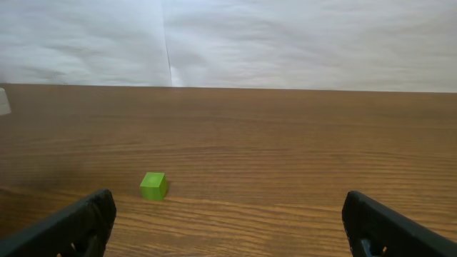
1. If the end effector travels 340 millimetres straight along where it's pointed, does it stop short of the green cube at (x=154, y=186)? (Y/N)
N.
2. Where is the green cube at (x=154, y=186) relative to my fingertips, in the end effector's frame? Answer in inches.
3.9 inches to the left, 5.3 inches down, 6.2 inches forward.
